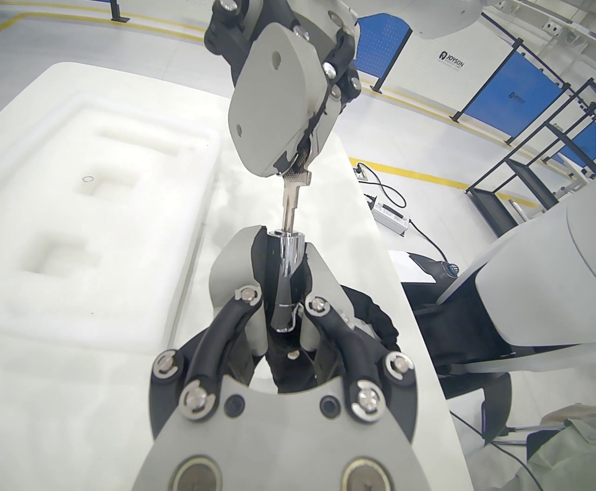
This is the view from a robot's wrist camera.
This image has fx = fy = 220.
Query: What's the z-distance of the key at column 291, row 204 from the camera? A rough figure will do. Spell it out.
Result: eleven centimetres
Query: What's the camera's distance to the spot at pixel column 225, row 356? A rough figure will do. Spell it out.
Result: seven centimetres
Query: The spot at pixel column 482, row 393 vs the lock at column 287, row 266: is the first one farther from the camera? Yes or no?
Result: yes
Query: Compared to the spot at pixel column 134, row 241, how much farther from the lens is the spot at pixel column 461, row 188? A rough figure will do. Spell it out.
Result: one hundred eighty-three centimetres
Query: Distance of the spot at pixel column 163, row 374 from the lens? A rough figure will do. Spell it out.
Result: seven centimetres
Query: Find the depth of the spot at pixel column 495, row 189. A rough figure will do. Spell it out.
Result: two hundred eighteen centimetres
